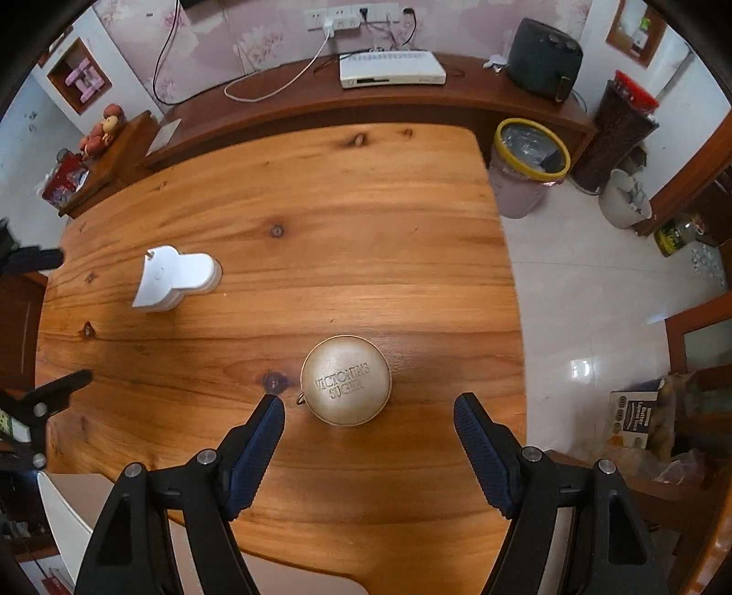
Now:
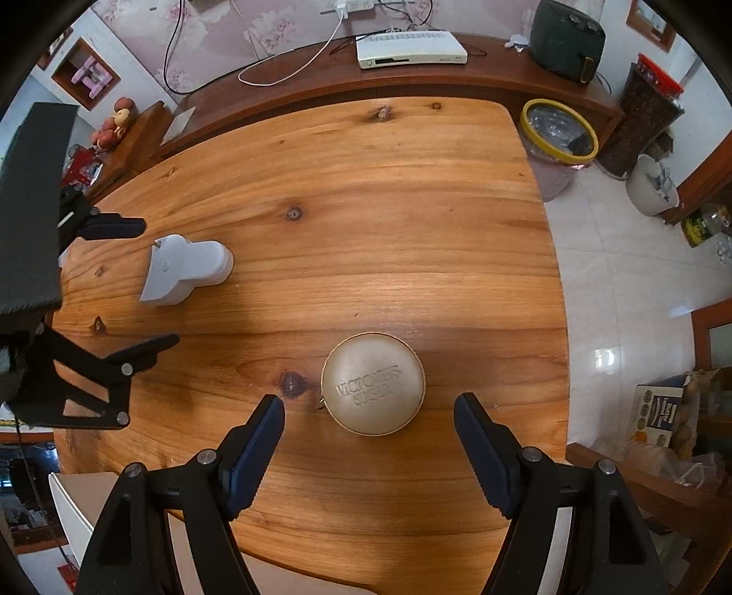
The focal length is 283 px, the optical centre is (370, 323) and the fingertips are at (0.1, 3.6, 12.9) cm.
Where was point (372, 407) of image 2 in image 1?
[345, 400]
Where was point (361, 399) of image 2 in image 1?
[335, 393]
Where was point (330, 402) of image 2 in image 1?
[309, 397]
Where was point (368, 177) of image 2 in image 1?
[344, 199]
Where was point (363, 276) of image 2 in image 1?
[338, 287]
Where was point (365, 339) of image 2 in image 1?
[339, 341]
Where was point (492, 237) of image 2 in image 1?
[453, 252]
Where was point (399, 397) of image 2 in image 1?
[368, 391]
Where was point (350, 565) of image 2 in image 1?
[330, 554]
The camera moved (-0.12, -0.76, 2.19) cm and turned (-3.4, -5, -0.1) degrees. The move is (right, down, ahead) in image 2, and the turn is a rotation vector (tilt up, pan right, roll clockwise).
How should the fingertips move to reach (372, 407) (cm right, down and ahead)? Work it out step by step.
Same point in image 1: (345, 400)
Lens distortion: small
Without the rotation = (345, 400) rotated by (3.4, 5, 0.1) degrees = (370, 382)
Disparity in y = 382 - 407 = -25 px
Pixels from centre = 382 - 323 = 59 px
Depth = (focal length × move down - pixels from centre × move ahead) / disparity = (283 × (-0.76) - 59 × 2.19) / (-25) = (-215.08 - 129.21) / (-25) = -344.29 / (-25) = 13.8 cm
Right of the camera = (x - centre x) × depth / focal length = (372 - 370) × 13.8 / 283 = 0.1 cm
Down from the camera = (y - centre y) × depth / focal length = (407 - 323) × 13.8 / 283 = 4.1 cm
From the fingertips = (right, down, depth) - fingertips = (0.1, 4.1, 13.8) - (0.1, 3.6, 12.9) = (0.0, 0.5, 0.9) cm
Between the fingers? maybe
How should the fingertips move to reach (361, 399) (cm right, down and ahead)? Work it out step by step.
Same point in image 1: (335, 393)
Lens distortion: small
Without the rotation = (335, 393) rotated by (3.4, 5, 0.1) degrees = (360, 375)
Disparity in y = 375 - 399 = -24 px
Pixels from centre = 375 - 323 = 52 px
Depth = (focal length × move down - pixels from centre × move ahead) / disparity = (283 × (-0.76) - 52 × 2.19) / (-24) = (-215.08 - 113.88) / (-24) = -328.96 / (-24) = 13.7 cm
Right of the camera = (x - centre x) × depth / focal length = (361 - 370) × 13.7 / 283 = -0.4 cm
Down from the camera = (y - centre y) × depth / focal length = (399 - 323) × 13.7 / 283 = 3.7 cm
From the fingertips = (right, down, depth) - fingertips = (-0.4, 3.7, 13.7) - (0.1, 3.6, 12.9) = (-0.5, 0.1, 0.8) cm
Between the fingers? maybe
